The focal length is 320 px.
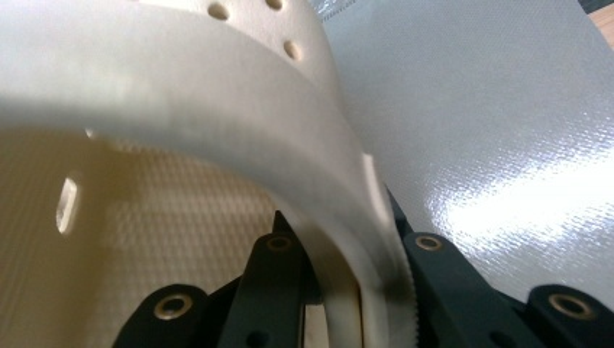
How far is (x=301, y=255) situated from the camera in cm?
7.2

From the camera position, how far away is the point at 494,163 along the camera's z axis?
0.133 metres

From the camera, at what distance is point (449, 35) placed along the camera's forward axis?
15.4cm

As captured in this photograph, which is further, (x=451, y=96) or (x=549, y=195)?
(x=451, y=96)

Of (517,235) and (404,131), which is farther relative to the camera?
(404,131)

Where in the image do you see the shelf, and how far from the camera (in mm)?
[507,131], 133 mm

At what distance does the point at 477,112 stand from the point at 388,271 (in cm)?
11.0

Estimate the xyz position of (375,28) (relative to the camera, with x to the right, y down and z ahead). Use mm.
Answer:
(39, -82, 176)

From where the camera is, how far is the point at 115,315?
0.402 ft

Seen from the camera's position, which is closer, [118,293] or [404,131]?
[118,293]

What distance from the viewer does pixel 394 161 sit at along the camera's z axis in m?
0.151

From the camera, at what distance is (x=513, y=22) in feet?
0.461

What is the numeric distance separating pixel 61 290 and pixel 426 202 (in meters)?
0.147

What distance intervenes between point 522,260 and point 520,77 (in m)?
0.077

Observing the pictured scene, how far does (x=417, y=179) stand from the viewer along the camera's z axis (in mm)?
145

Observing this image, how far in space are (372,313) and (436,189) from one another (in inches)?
3.59

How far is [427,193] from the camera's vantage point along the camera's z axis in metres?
0.141

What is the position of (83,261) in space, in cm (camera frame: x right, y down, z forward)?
(-8.7, 3.4, 12.2)
